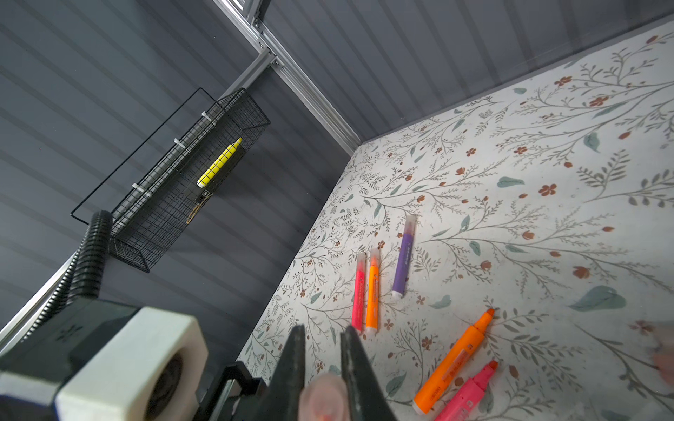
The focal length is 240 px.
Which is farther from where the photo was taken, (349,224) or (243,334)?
(243,334)

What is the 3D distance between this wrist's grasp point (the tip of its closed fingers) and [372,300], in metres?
0.28

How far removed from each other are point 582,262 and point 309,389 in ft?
0.94

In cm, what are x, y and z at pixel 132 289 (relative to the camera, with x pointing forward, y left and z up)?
(50.2, 41.3, -16.5)

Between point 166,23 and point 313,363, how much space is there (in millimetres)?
757

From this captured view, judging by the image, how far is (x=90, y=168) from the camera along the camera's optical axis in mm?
475

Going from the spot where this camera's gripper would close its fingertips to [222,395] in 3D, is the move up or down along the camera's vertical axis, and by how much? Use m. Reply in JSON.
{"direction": "down", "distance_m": 0.049}

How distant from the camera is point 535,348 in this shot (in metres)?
0.21

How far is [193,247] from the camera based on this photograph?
0.57m

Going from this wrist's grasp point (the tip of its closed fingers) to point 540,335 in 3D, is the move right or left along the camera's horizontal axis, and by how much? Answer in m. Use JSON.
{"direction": "right", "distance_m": 0.190}

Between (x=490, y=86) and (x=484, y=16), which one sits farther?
(x=490, y=86)

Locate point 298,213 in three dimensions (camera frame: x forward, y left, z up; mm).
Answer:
(716, 84, -18)

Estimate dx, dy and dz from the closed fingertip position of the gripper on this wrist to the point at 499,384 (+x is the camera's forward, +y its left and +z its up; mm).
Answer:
(115, -154, -97)

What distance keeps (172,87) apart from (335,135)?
0.46 metres

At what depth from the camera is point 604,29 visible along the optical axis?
0.35 metres

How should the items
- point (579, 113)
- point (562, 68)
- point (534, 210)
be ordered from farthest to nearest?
point (562, 68) → point (579, 113) → point (534, 210)

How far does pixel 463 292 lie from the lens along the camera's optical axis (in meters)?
0.28

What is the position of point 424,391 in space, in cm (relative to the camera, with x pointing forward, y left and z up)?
(23.7, -9.9, -17.3)

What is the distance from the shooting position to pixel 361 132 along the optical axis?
78.4cm

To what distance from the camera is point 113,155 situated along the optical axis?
0.49 m

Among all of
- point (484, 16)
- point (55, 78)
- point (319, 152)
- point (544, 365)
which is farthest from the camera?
point (319, 152)

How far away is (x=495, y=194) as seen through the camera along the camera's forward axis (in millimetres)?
320

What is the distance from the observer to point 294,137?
728mm

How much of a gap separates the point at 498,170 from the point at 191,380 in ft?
1.33

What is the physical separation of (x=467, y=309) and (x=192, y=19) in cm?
79.8

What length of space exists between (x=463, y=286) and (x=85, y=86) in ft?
2.46

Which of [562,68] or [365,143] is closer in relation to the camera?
[562,68]
